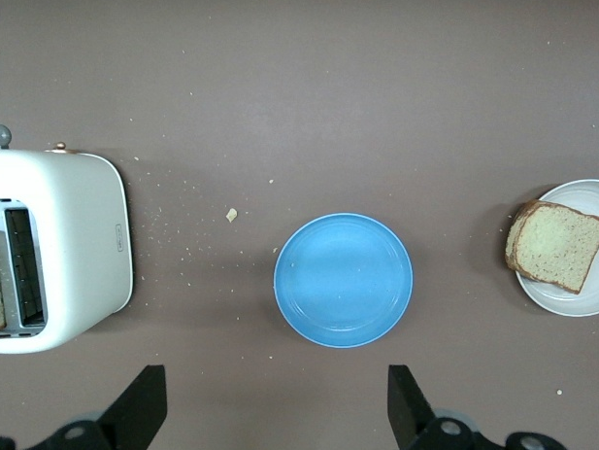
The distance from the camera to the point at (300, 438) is 23.3 inches.
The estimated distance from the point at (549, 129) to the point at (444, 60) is 7.1 inches.
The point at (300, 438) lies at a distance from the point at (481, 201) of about 18.1 inches.
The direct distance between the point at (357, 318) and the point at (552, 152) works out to 14.5 inches.
